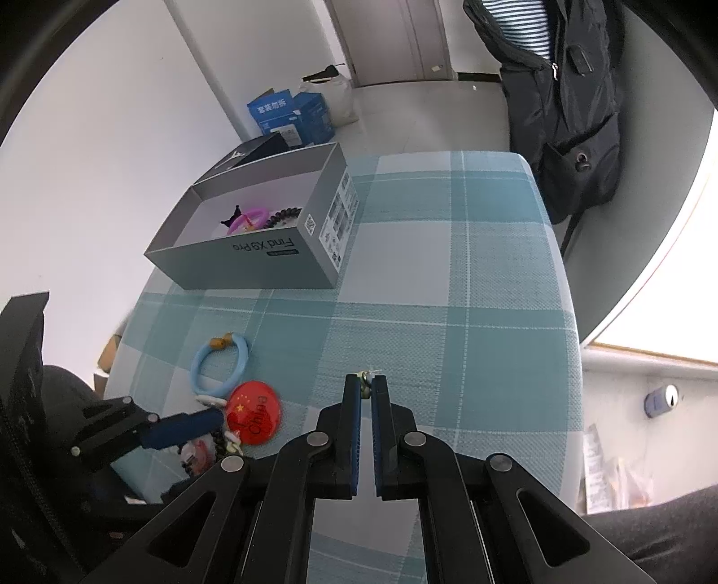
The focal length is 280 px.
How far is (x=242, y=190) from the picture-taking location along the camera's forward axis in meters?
0.237

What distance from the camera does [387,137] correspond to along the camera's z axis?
1137mm

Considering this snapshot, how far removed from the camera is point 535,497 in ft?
0.157

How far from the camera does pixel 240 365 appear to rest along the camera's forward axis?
0.173 meters

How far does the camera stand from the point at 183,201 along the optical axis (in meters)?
0.227

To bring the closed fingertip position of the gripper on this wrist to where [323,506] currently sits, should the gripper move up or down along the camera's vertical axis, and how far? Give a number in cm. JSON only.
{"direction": "down", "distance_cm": 7.1}

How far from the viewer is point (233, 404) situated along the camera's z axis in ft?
0.526

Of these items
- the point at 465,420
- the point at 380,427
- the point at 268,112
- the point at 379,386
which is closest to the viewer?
the point at 380,427

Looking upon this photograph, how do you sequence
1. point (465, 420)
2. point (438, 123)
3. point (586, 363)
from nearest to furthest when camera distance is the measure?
point (465, 420) → point (586, 363) → point (438, 123)

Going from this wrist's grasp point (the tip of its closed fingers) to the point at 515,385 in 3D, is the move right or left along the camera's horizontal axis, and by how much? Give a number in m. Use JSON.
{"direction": "right", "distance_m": 0.078}

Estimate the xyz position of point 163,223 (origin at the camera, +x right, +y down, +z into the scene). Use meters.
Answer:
(-0.201, -0.086, 0.209)

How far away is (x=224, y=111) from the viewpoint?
91.2 centimetres

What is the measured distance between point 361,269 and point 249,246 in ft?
0.260

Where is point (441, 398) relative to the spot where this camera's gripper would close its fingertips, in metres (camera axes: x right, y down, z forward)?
(0.039, 0.010, 0.009)

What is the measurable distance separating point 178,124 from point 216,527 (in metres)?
1.261

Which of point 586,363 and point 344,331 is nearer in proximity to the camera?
point 344,331

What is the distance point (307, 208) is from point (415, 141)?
1184mm

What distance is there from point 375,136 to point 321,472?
1.425 meters

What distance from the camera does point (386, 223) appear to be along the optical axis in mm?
211

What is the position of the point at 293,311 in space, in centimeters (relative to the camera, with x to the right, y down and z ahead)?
(-5.2, 0.0, 19.3)

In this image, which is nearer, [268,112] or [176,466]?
[176,466]

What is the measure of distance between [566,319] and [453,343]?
7.4 cm

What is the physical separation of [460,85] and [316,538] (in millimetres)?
2350

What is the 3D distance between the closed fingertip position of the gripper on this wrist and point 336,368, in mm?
39

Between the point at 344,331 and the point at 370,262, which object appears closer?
the point at 344,331

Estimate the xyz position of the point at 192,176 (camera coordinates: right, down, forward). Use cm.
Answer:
(-71.3, -55.1, 87.0)

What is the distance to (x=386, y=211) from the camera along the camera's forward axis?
0.218 metres
